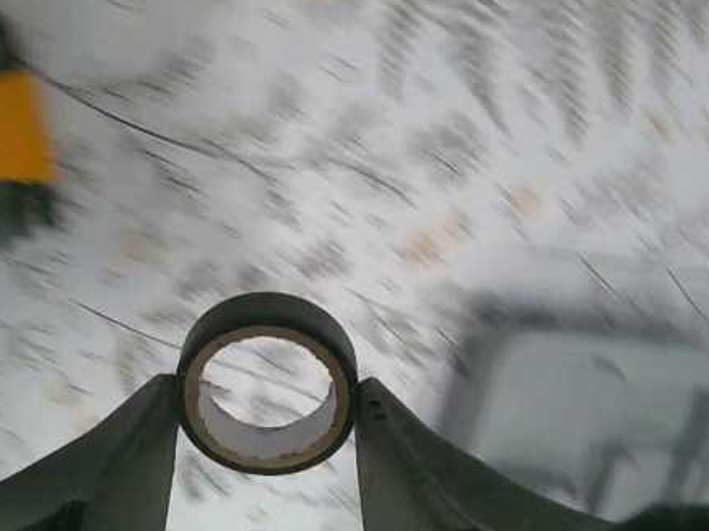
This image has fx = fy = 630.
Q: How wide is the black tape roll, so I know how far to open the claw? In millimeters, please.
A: 39
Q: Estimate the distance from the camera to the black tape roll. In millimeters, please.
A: 149
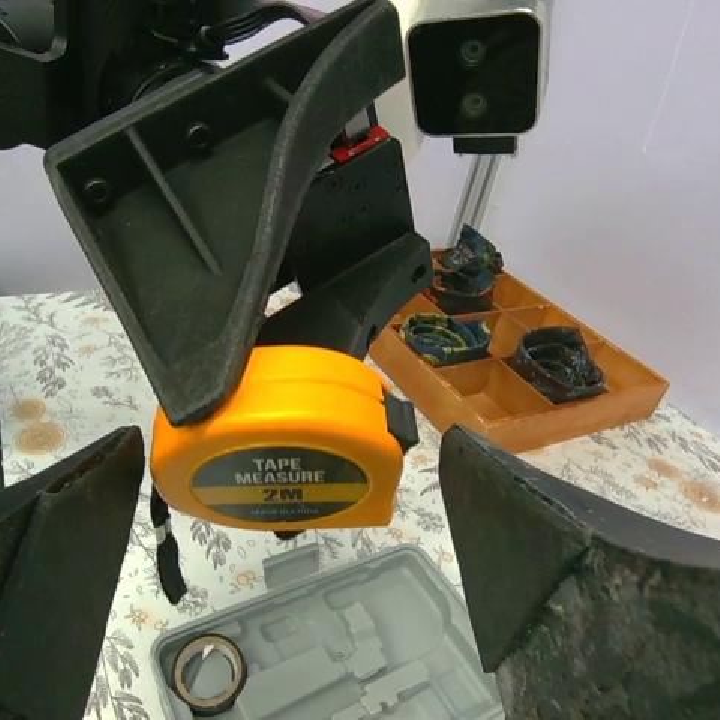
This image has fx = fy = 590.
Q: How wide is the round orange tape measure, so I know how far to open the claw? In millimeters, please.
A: 56
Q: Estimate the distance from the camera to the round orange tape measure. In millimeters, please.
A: 117
